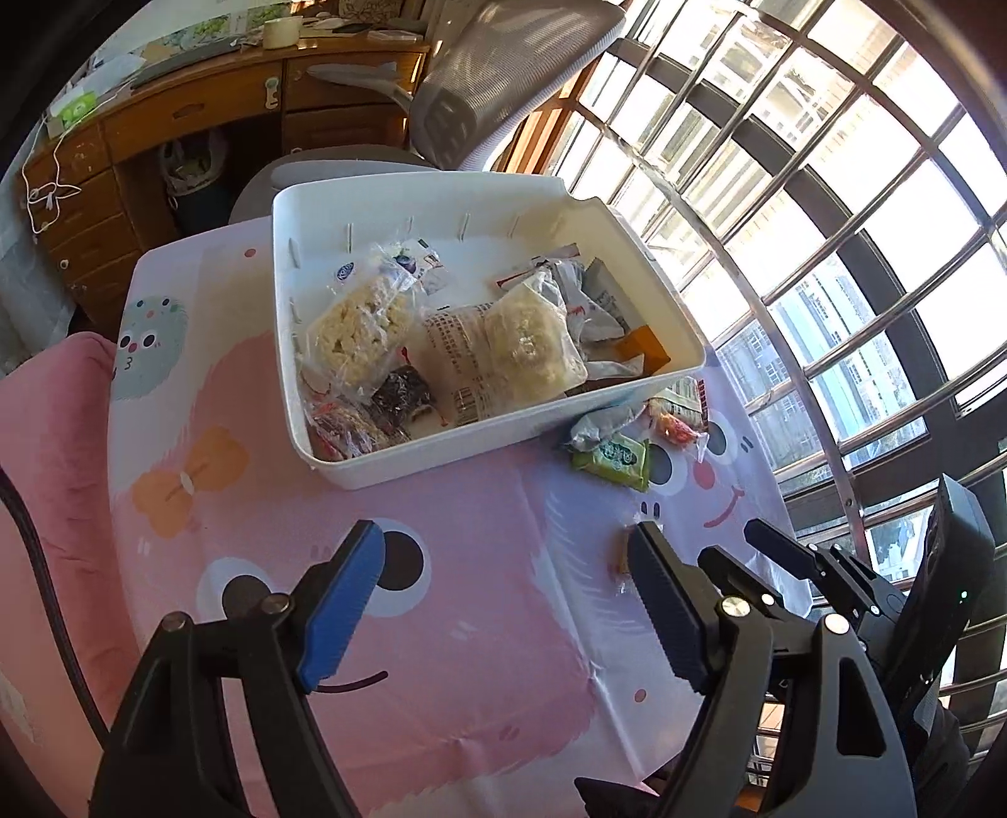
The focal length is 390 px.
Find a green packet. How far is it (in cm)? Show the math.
Pixel: (612, 459)
Opposite edges: (607, 481), (624, 436)
Span in the image = √((624 - 607)² + (481 - 436)²) = 48 px
Actual span ≈ 4.1 cm
Depth = focal length × actual span / span in the image = 390 × 4.1 / 48 = 33.3 cm
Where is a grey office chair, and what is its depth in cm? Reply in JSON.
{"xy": [503, 94], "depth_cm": 43.7}
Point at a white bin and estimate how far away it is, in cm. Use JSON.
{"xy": [391, 459], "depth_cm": 19.6}
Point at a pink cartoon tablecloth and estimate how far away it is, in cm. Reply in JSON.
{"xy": [478, 566], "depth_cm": 26.4}
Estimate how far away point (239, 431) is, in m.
0.245
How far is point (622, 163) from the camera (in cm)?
58.6
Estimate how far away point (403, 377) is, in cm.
28.0
